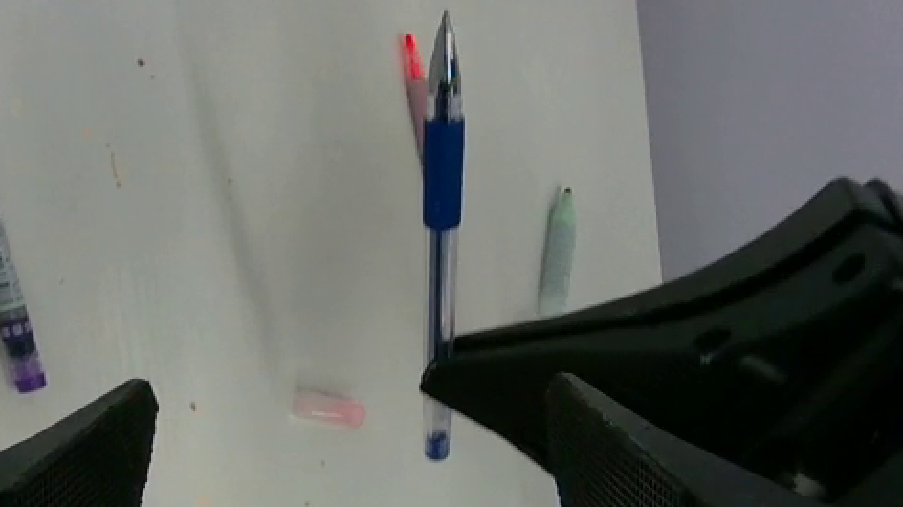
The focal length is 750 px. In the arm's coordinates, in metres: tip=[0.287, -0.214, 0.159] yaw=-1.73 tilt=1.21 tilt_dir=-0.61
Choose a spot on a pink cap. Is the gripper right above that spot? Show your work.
Pink cap: pixel (314, 406)
Going straight down, the gripper lands at: (7, 392)
Error right in the picture ≈ 0.146 m
Error up in the picture ≈ -0.007 m
Picture right, in the arm's axes = (cos(yaw), sin(yaw)) = (cos(-1.73), sin(-1.73)) = (-0.159, -0.987)
Picture up, in the arm's axes = (-sin(yaw), cos(yaw)) = (0.987, -0.159)
Move = error right × picture right + error up × picture up = 0.146 × (-0.159, -0.987) + (-0.007) × (0.987, -0.159) = (-0.030, -0.143) m
New position = tip + move = (0.287, -0.214) + (-0.030, -0.143) = (0.257, -0.357) m
Length of the move = √((-0.030)² + (-0.143)²) = 0.146 m
Lined up (within 0.02 m)? 0.146 ≥ 0.02, so no
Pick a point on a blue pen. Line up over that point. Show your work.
Blue pen: pixel (442, 125)
Going straight down, the gripper lands at: (7, 392)
Error right in the picture ≈ 0.035 m
Error up in the picture ≈ 0.065 m
Picture right, in the arm's axes = (cos(yaw), sin(yaw)) = (cos(-1.73), sin(-1.73)) = (-0.159, -0.987)
Picture up, in the arm's axes = (-sin(yaw), cos(yaw)) = (0.987, -0.159)
Move = error right × picture right + error up × picture up = 0.035 × (-0.159, -0.987) + 0.065 × (0.987, -0.159) = (0.059, -0.045) m
New position = tip + move = (0.287, -0.214) + (0.059, -0.045) = (0.346, -0.259) m
Length of the move = √(0.059² + (-0.045)²) = 0.074 m
Lined up before the move (within 0.02 m)? 0.074 ≥ 0.02, so no
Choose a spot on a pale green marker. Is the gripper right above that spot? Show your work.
Pale green marker: pixel (561, 224)
Going straight down, the gripper lands at: (7, 392)
Error right in the picture ≈ 0.392 m
Error up in the picture ≈ 0.121 m
Picture right, in the arm's axes = (cos(yaw), sin(yaw)) = (cos(-1.73), sin(-1.73)) = (-0.159, -0.987)
Picture up, in the arm's axes = (-sin(yaw), cos(yaw)) = (0.987, -0.159)
Move = error right × picture right + error up × picture up = 0.392 × (-0.159, -0.987) + 0.121 × (0.987, -0.159) = (0.057, -0.406) m
New position = tip + move = (0.287, -0.214) + (0.057, -0.406) = (0.344, -0.620) m
Length of the move = √(0.057² + (-0.406)²) = 0.410 m
Lined up (within 0.02 m)? 0.410 ≥ 0.02, so no
